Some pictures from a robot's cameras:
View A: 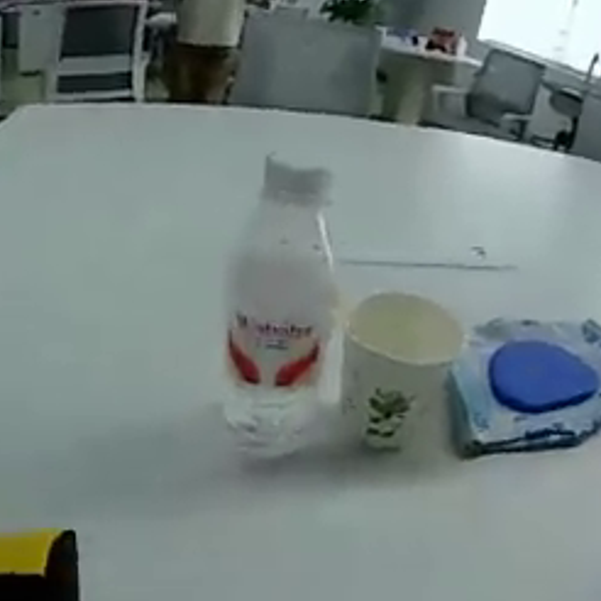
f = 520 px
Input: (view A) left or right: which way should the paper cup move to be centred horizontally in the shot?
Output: Left
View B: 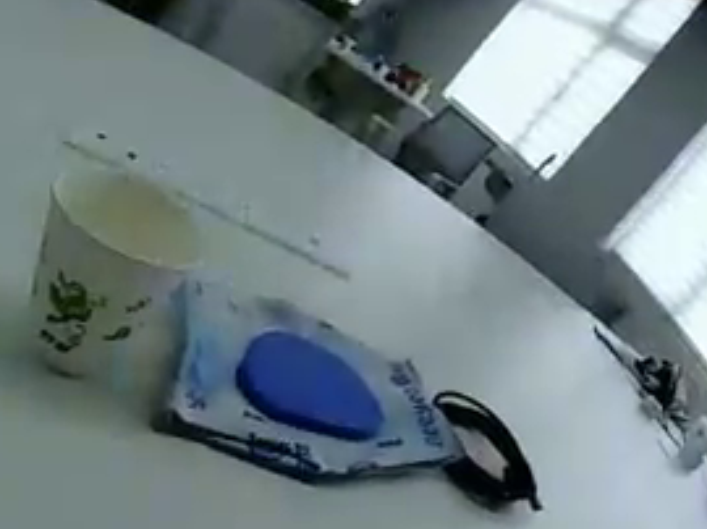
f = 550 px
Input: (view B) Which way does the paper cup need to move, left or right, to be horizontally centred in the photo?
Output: Right
